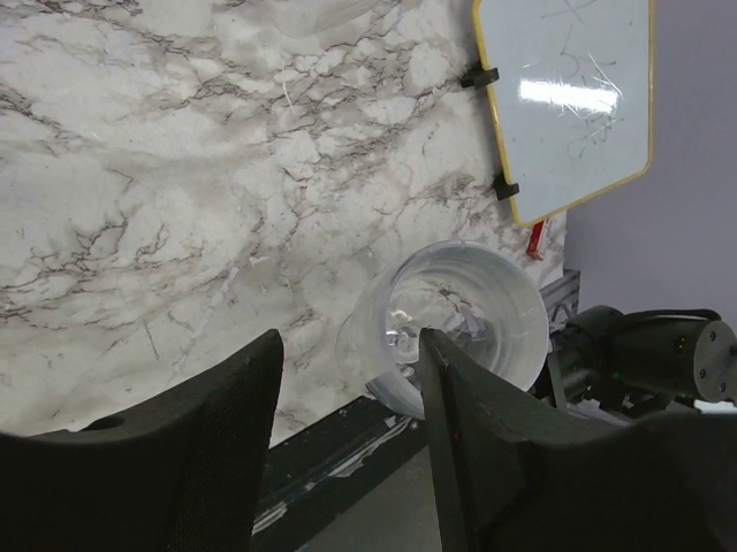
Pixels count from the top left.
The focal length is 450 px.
1. How much distance separates the camera from the spot at (76, 317) in centimeters?
28.1
2. How much distance separates the camera from the spot at (501, 23) in centimeters?
47.9
3. How much distance separates the camera from the spot at (635, 43) in centimeters?
52.7
4. How much distance separates the camera from the spot at (249, 104) in centimeters?
33.8
